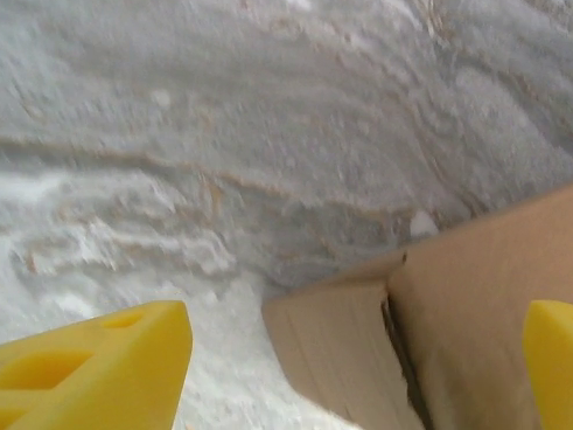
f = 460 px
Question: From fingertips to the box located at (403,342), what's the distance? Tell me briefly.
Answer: 26 mm, roughly.

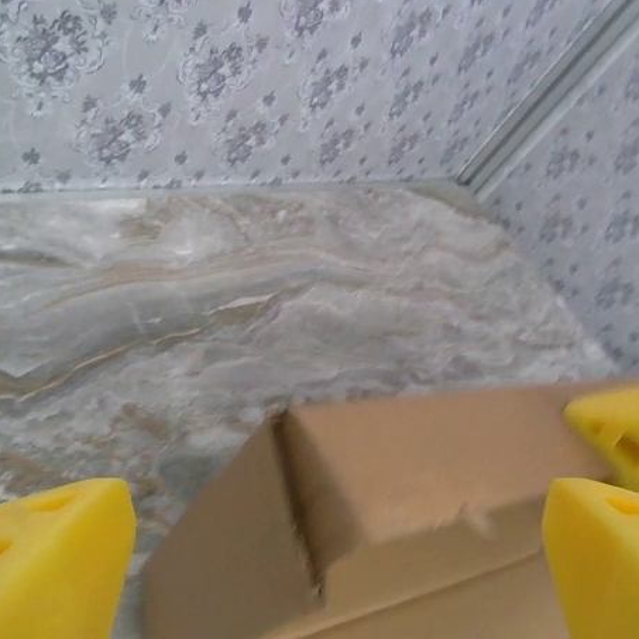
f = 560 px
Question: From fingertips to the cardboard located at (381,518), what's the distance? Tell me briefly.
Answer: 54 mm, roughly.

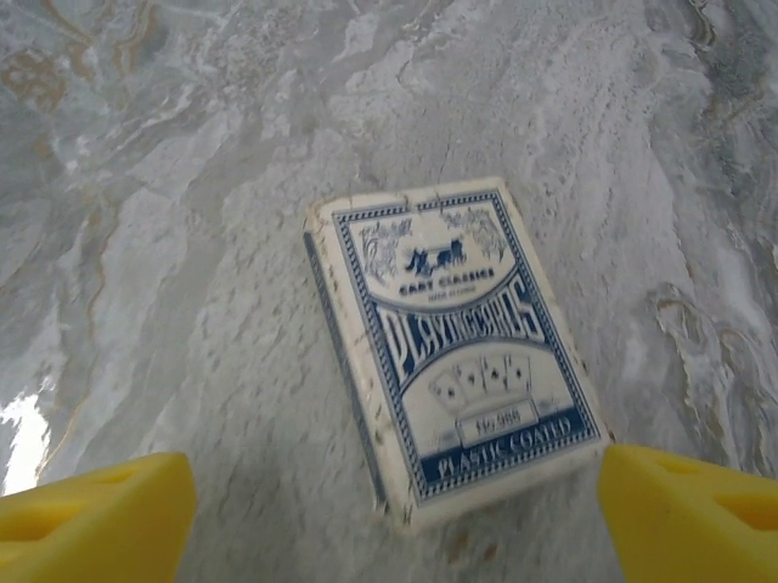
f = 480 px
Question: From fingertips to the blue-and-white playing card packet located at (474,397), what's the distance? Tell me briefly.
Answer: 40 mm, roughly.

